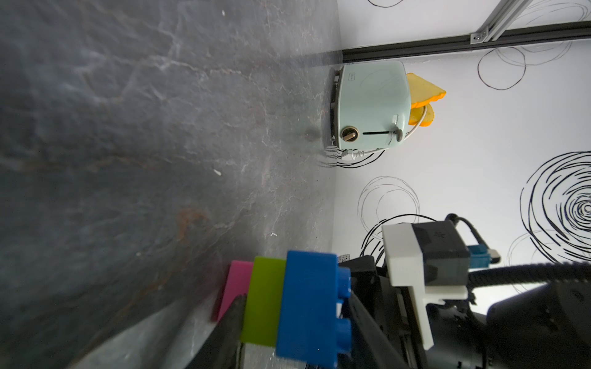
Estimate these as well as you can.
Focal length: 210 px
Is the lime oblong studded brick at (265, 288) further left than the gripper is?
yes

